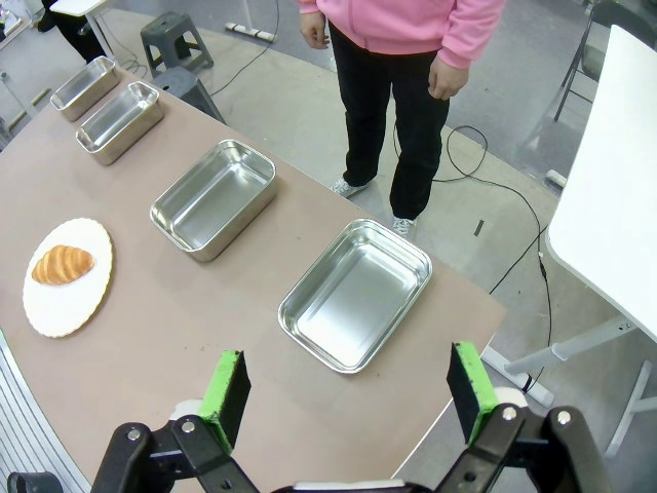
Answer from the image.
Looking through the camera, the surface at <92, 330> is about 0.497 metres away.
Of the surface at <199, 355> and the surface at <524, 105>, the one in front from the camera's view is the surface at <199, 355>.
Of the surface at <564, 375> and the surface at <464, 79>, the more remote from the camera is the surface at <564, 375>.
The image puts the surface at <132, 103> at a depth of 0.690 metres.
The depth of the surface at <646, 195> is 0.549 metres.
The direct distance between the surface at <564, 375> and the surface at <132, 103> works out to 1.667 metres.
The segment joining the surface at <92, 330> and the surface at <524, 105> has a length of 2.285 metres.
